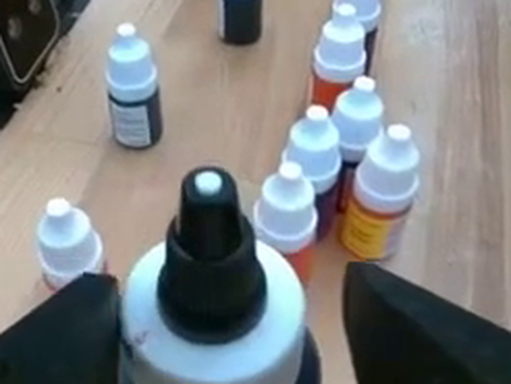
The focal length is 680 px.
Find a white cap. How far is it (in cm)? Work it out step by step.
Position in the image: (71, 254)
Endpoints: (38, 249), (95, 230)
Apparent size = √((95 − 38)² + (249 − 230)²) = 60 px
Real size ≈ 1.6 cm
Depth = focal length × real size ÷ apparent size = 680 × 1.6 ÷ 60 = 18.1 cm
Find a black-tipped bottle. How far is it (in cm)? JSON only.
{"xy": [219, 376], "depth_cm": 9.0}
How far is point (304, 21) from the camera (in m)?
0.302
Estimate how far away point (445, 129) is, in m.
0.250
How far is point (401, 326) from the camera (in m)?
0.086
